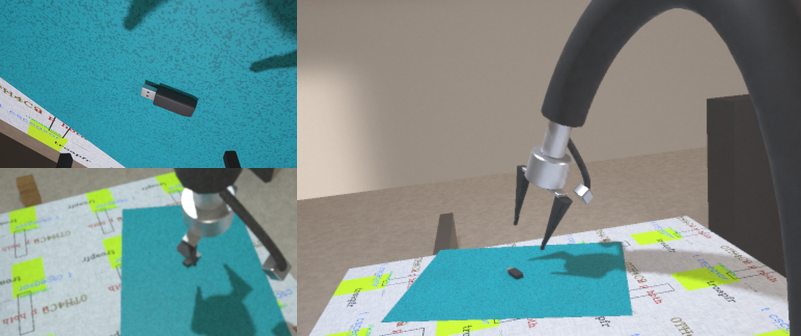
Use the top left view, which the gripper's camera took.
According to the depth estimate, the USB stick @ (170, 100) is 19 centimetres from the camera.
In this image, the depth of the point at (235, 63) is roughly 15 centimetres.
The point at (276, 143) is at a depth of 20 centimetres.
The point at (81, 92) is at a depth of 25 centimetres.
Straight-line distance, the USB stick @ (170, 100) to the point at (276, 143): 10 centimetres.
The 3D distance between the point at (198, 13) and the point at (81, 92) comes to 16 centimetres.
